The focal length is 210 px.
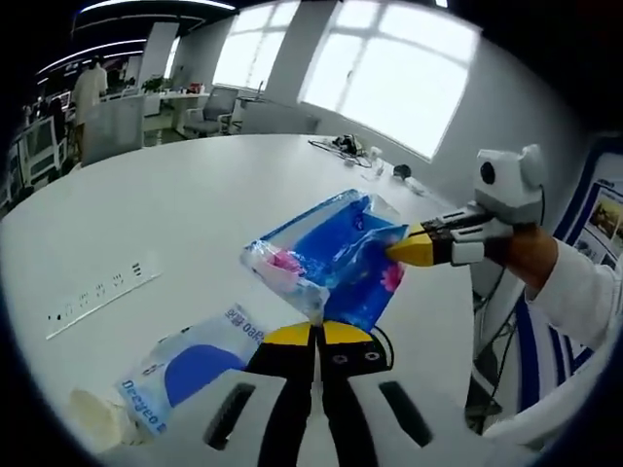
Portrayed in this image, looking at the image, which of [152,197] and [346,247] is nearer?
[346,247]

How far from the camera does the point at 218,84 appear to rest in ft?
9.383

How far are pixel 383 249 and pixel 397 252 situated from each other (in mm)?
15

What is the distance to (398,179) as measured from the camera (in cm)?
121.3

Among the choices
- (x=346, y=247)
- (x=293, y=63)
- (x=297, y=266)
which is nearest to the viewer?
(x=297, y=266)

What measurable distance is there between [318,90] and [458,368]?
2645mm

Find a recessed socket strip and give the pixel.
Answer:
[102, 292]

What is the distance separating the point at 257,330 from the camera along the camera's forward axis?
0.746 feet

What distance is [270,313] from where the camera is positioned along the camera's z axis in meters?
0.280

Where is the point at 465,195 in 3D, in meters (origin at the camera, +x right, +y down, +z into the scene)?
(1.427, -0.348, 1.581)

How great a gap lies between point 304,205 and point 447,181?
1.740 metres

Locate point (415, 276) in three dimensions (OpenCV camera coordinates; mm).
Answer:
(245, 115, 467)

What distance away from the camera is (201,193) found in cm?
44.3

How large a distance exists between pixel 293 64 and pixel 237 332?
113.37 inches

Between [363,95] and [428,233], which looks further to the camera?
[363,95]

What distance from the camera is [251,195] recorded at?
50.8 centimetres

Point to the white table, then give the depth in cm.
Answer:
[195, 209], 39.2 cm

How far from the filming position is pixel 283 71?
208.9 cm

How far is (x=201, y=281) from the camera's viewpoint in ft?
0.906
